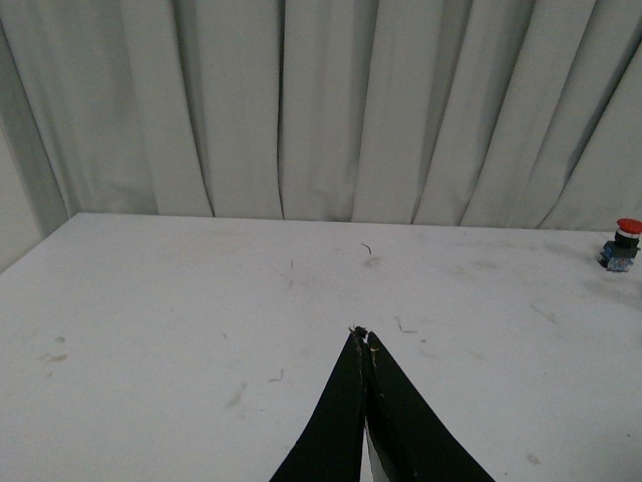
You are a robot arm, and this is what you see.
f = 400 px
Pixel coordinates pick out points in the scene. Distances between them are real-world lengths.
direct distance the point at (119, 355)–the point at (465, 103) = 555mm.
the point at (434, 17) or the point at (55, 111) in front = The point at (434, 17).
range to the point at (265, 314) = 497mm.
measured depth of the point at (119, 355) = 429mm.
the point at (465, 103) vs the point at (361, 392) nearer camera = The point at (361, 392).
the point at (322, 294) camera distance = 535mm.
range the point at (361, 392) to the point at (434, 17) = 552mm.
